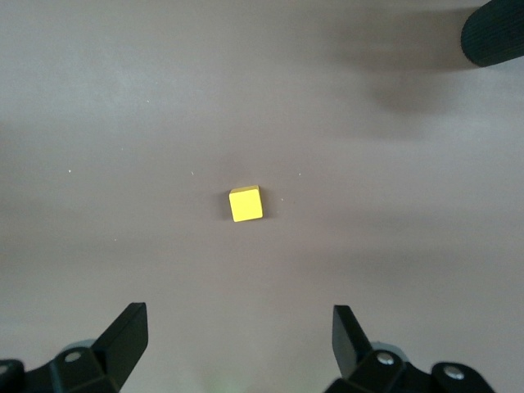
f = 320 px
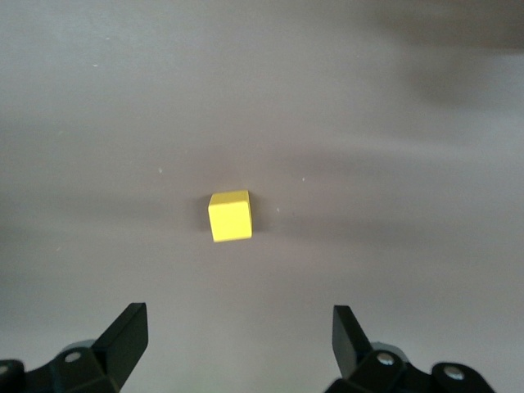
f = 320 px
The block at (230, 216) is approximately five centimetres in width.
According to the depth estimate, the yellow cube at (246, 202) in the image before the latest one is fifty-three centimetres from the camera.
